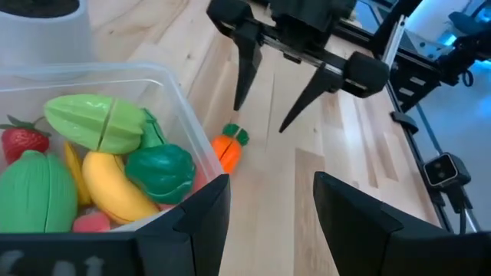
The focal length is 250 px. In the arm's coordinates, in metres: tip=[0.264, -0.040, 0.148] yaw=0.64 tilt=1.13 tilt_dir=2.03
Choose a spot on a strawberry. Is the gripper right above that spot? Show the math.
Strawberry: at (23, 138)
Where the gripper would land: (197, 274)
Offset right in the image ≈ -0.165 m
Offset up in the image ≈ 0.079 m
Image right, in the arm's axes = (cos(yaw), sin(yaw)) = (cos(0.64), sin(0.64)) = (0.802, 0.597)
Image up, in the arm's axes = (-sin(yaw), cos(yaw)) = (-0.597, 0.802)
Move = offset right × image right + offset up × image up = -0.165 × (0.802, 0.597) + 0.079 × (-0.597, 0.802) = (-0.179, -0.035) m
Goal = tip + move = (0.264, -0.040) + (-0.179, -0.035) = (0.085, -0.075) m
Distance to move = √((-0.179)² + (-0.035)²) = 0.182 m
Lined up (within 0.02 m)? 0.182 ≥ 0.02, so no
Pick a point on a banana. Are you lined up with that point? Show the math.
Banana: at (120, 199)
Where the gripper would land: (197, 274)
Offset right in the image ≈ -0.077 m
Offset up in the image ≈ 0.040 m
Image right, in the arm's axes = (cos(yaw), sin(yaw)) = (cos(0.64), sin(0.64)) = (0.802, 0.597)
Image up, in the arm's axes = (-sin(yaw), cos(yaw)) = (-0.597, 0.802)
Move = offset right × image right + offset up × image up = -0.077 × (0.802, 0.597) + 0.040 × (-0.597, 0.802) = (-0.086, -0.014) m
Goal = tip + move = (0.264, -0.040) + (-0.086, -0.014) = (0.178, -0.054) m
Distance to move = √((-0.086)² + (-0.014)²) = 0.087 m
Lined up (within 0.02 m)? 0.087 ≥ 0.02, so no
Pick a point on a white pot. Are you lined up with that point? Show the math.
White pot: at (40, 41)
Where the gripper would land: (197, 274)
Offset right in the image ≈ -0.199 m
Offset up in the image ≈ 0.181 m
Image right, in the arm's axes = (cos(yaw), sin(yaw)) = (cos(0.64), sin(0.64)) = (0.802, 0.597)
Image up, in the arm's axes = (-sin(yaw), cos(yaw)) = (-0.597, 0.802)
Move = offset right × image right + offset up × image up = -0.199 × (0.802, 0.597) + 0.181 × (-0.597, 0.802) = (-0.268, 0.026) m
Goal = tip + move = (0.264, -0.040) + (-0.268, 0.026) = (-0.004, -0.014) m
Distance to move = √((-0.268)² + 0.026²) = 0.269 m
Lined up (within 0.02 m)? 0.269 ≥ 0.02, so no
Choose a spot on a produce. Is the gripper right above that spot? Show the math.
Produce: at (161, 169)
Where the gripper would land: (197, 274)
Offset right in the image ≈ -0.050 m
Offset up in the image ≈ 0.055 m
Image right, in the arm's axes = (cos(yaw), sin(yaw)) = (cos(0.64), sin(0.64)) = (0.802, 0.597)
Image up, in the arm's axes = (-sin(yaw), cos(yaw)) = (-0.597, 0.802)
Move = offset right × image right + offset up × image up = -0.050 × (0.802, 0.597) + 0.055 × (-0.597, 0.802) = (-0.073, 0.014) m
Goal = tip + move = (0.264, -0.040) + (-0.073, 0.014) = (0.191, -0.026) m
Distance to move = √((-0.073)² + 0.014²) = 0.074 m
Lined up (within 0.02 m)? 0.074 ≥ 0.02, so no
